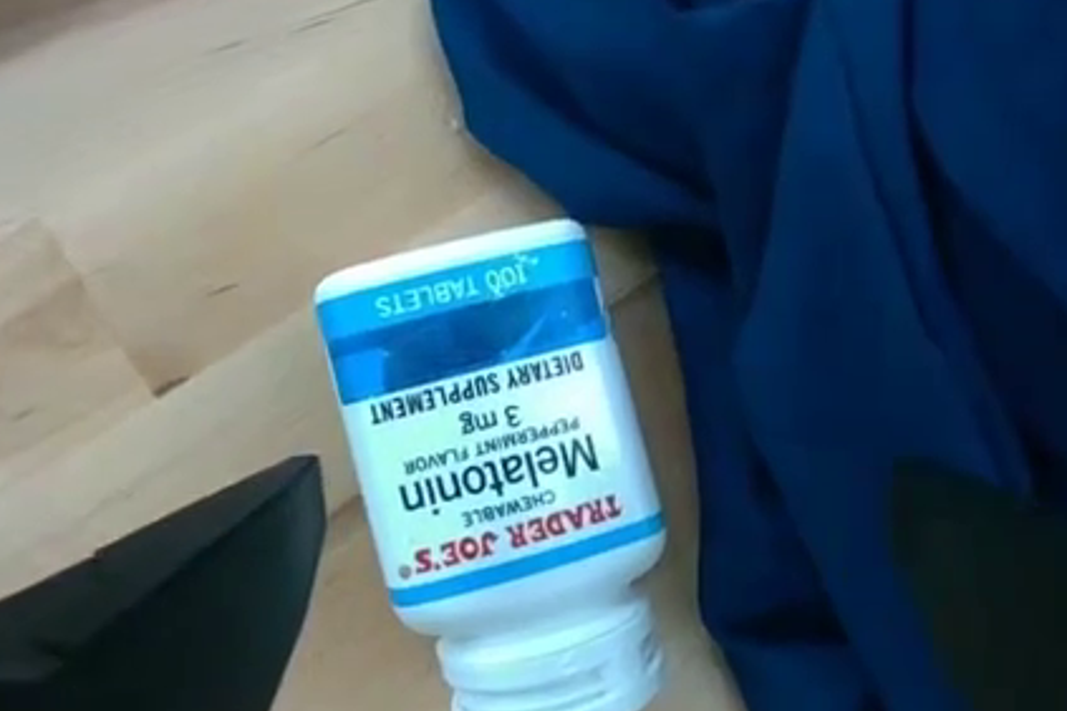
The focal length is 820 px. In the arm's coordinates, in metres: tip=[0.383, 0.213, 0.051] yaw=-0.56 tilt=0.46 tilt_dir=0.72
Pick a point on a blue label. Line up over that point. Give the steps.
Blue label: at (493, 487)
Going straight down, the gripper lands at: (579, 474)
Error right in the image ≈ -0.014 m
Error up in the image ≈ -0.002 m
Image right, in the arm's axes = (cos(yaw), sin(yaw)) = (cos(-0.56), sin(-0.56)) = (0.847, -0.531)
Image up, in the arm's axes = (-sin(yaw), cos(yaw)) = (0.531, 0.847)
Move = error right * image right + error up * image up = -0.014 * (0.847, -0.531) + (-0.002) * (0.531, 0.847) = (-0.013, 0.006) m
New position = tip + move = (0.383, 0.213) + (-0.013, 0.006) = (0.370, 0.219) m
Length of the move = sqrt((-0.013)^2 + 0.006^2) = 0.014 m
Lined up before moving (within 0.02 m)? 0.014 < 0.02, so yes
